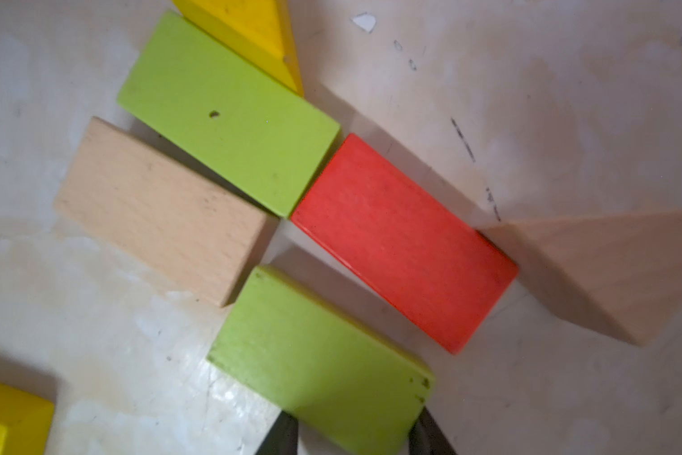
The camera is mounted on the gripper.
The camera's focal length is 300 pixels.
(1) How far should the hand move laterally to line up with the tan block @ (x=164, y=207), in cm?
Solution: That's 5.4 centimetres left.
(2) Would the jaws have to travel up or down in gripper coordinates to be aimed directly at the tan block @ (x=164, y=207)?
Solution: It's up.
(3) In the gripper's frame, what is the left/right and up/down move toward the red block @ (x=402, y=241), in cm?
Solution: It's 1.6 centimetres right and 5.2 centimetres up in the gripper's frame.
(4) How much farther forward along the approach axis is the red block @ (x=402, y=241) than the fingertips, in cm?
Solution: The red block @ (x=402, y=241) is 1.6 centimetres ahead.
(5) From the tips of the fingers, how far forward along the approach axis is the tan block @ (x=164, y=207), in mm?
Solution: Approx. 23 millimetres.
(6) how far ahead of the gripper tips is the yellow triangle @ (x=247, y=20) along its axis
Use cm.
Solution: Close to 2.7 centimetres.
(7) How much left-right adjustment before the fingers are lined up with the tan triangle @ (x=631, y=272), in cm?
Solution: Should be 6.6 centimetres right.
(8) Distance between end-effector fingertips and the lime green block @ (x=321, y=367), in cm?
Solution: Close to 2.4 centimetres.
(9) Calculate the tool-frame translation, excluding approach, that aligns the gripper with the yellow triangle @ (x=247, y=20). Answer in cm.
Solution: You'd move 2.5 centimetres left and 10.2 centimetres up.
